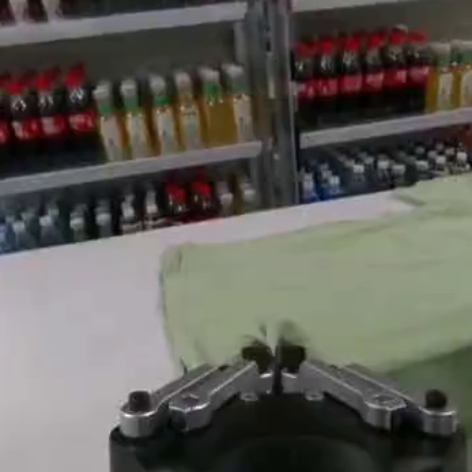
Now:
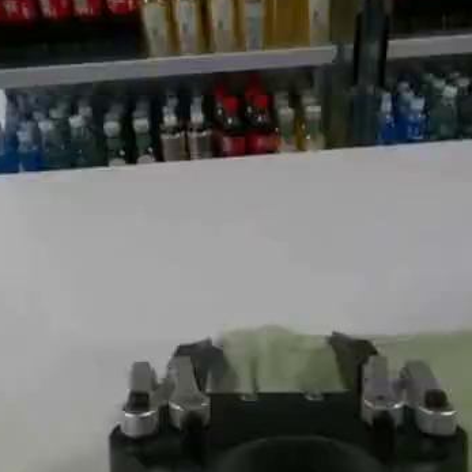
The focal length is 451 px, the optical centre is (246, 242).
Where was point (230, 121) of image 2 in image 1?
[180, 209]
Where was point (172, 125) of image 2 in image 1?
[130, 217]
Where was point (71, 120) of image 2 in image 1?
[40, 220]
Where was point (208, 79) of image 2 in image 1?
[159, 176]
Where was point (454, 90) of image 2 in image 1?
[362, 167]
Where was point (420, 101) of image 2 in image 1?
[337, 177]
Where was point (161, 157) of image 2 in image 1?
hidden
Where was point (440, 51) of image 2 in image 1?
[343, 138]
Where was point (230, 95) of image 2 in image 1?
[178, 187]
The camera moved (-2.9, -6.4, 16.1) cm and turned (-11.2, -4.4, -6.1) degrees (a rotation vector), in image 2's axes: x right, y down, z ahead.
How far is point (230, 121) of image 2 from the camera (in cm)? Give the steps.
In image 1: (180, 209)
Lens distortion: small
With the camera's turn undone = (180, 209) rotated by (11.2, 4.4, 6.1) degrees = (222, 113)
Parallax in x = 222 - 230 = -8 px, too small to triangulate
Estimated depth ~ 111.0 cm
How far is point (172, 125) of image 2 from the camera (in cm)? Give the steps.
In image 1: (130, 217)
Lens distortion: small
With the camera's turn undone = (130, 217) rotated by (11.2, 4.4, 6.1) degrees = (171, 117)
Parallax in y = 117 - 125 = -8 px, too small to triangulate
Estimated depth ~ 110.6 cm
